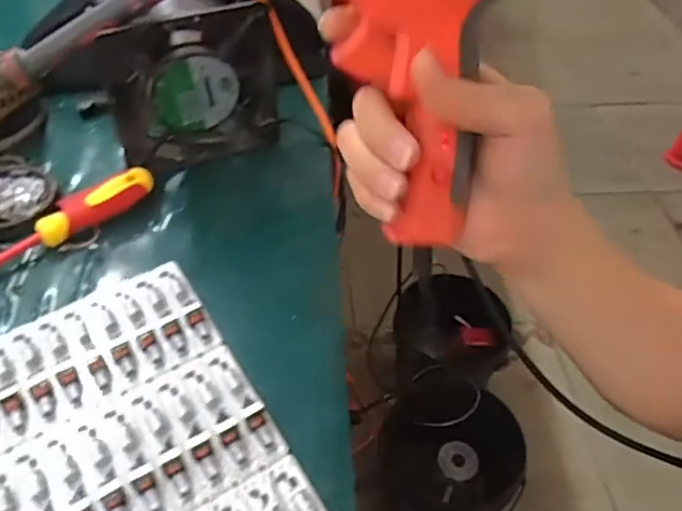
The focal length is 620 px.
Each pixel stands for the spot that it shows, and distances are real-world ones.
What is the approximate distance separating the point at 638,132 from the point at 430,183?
5.347 feet

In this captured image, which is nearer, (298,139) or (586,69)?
(298,139)

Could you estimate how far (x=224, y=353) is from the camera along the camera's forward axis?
356 millimetres

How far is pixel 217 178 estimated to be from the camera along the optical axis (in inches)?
18.25

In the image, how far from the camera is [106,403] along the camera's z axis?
33.3 cm

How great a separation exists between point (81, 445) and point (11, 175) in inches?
9.26

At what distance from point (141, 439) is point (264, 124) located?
0.251 m

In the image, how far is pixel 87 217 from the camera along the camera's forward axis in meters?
0.411

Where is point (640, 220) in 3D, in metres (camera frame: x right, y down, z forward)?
(0.656, -0.082, 1.412)

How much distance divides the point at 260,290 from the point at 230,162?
131mm

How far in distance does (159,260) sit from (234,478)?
0.519ft

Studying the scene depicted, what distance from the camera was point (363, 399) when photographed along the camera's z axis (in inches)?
46.62

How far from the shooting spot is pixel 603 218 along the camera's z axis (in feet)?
4.650

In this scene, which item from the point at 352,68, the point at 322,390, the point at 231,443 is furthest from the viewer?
the point at 322,390

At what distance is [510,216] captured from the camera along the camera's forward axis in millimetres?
274

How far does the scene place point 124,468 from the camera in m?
0.308

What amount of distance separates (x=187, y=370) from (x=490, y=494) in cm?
77.2

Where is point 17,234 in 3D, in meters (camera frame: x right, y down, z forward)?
(-0.222, -0.015, 0.414)

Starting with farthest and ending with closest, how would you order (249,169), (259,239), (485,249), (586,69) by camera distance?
(586,69), (249,169), (259,239), (485,249)

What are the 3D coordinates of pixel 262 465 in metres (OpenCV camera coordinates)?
(-0.040, 0.103, 0.315)

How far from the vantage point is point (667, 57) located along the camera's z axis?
5.378 ft

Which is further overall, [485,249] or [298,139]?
[298,139]

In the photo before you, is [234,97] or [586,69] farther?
[586,69]
